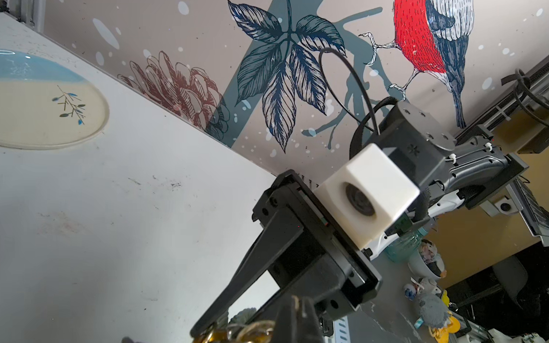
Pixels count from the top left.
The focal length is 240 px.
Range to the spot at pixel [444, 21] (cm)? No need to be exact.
roughly 50 cm
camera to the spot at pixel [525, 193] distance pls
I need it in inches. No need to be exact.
roughly 20 in
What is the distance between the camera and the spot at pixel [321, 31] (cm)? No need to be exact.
roughly 55 cm
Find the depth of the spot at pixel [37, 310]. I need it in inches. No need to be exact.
roughly 12 in
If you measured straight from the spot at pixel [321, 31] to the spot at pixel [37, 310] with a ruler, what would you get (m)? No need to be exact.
roughly 0.63 m
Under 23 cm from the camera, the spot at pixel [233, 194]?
no
